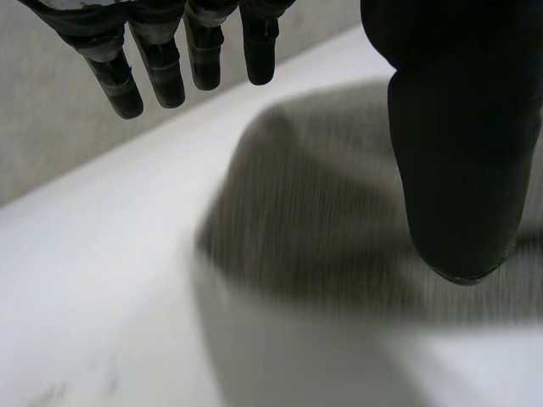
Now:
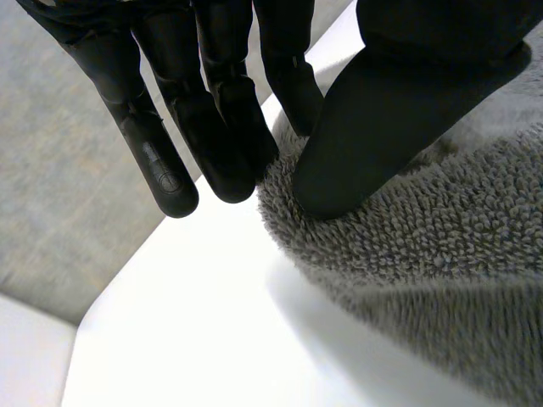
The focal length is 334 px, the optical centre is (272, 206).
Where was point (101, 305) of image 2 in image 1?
[4, 211]
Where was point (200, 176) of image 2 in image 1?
[139, 137]
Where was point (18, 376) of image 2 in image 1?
out of view
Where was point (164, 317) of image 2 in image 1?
[51, 226]
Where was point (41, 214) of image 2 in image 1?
out of view
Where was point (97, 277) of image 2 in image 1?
[11, 188]
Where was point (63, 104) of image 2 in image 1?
[36, 28]
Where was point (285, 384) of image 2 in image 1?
[104, 273]
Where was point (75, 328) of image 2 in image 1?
out of view
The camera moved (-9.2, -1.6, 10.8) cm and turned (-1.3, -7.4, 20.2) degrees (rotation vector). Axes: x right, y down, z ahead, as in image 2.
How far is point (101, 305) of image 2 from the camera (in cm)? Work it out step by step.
Match in image 1: (4, 211)
Lens distortion: small
Without the rotation = (4, 211) rotated by (1.3, 7.4, -20.2) degrees = (83, 281)
Parallax in y = 281 - 305 = -24 px
Pixels from centre = 281 - 206 = 75 px
Depth = (focal length * move down - pixels from centre * move ahead) / parallax = (334 * (-1.6) - 75 * 10.8) / (-24) = (-534.4 - 810) / (-24) = -1344.4 / (-24) = 56.0 cm
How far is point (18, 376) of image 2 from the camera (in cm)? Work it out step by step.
Match in image 1: out of view, so can't triangulate
Depth: about 43.8 cm
